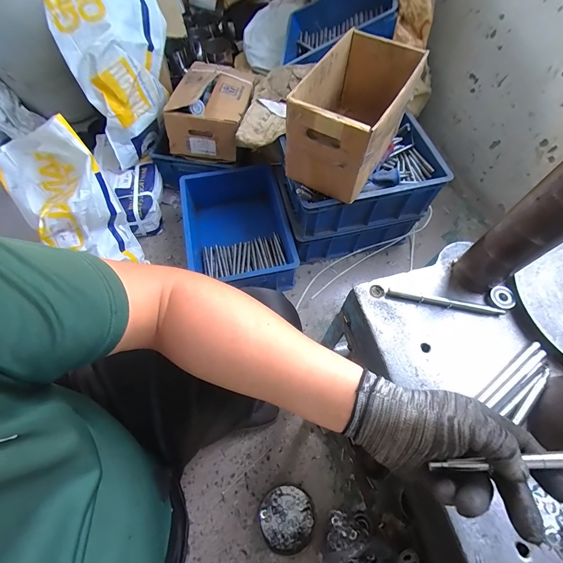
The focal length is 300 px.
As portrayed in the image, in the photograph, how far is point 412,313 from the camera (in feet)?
1.448

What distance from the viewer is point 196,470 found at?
731 millimetres

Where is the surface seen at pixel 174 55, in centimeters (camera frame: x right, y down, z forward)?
(-43.1, -91.2, 121.8)

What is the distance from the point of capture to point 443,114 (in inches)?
46.12

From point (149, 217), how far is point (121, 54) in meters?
0.452

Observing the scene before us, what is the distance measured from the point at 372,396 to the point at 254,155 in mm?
872

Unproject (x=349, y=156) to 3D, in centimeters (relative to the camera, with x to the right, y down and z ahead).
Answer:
(14.0, -25.4, 61.6)

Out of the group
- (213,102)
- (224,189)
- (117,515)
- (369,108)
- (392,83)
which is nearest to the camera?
(117,515)

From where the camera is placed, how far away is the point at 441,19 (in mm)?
1077

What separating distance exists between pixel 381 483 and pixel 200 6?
1.905m

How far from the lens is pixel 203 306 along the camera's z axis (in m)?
0.312

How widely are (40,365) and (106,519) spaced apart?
166mm

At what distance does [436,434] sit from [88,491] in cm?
29.2

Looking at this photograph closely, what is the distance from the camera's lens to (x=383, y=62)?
0.707 m

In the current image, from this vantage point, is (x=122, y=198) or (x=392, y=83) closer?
(x=392, y=83)

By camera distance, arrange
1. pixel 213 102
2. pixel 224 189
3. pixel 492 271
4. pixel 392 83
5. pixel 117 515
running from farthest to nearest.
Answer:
1. pixel 224 189
2. pixel 213 102
3. pixel 392 83
4. pixel 492 271
5. pixel 117 515

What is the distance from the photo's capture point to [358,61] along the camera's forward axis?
2.401 feet

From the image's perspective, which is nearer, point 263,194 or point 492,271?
point 492,271

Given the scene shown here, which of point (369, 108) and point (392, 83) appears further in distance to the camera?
point (369, 108)

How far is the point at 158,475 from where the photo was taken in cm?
37.6

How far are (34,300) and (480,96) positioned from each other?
4.328 feet

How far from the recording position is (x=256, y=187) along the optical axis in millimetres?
1016

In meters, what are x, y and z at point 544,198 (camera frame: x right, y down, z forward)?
(0.276, -0.087, 0.317)
